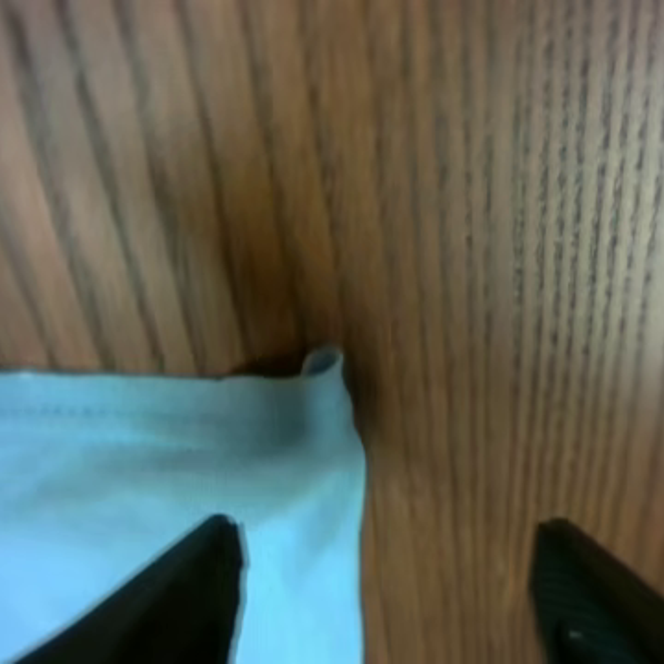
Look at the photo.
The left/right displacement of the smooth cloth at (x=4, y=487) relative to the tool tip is 9 cm left.
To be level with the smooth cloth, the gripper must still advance 4 cm.
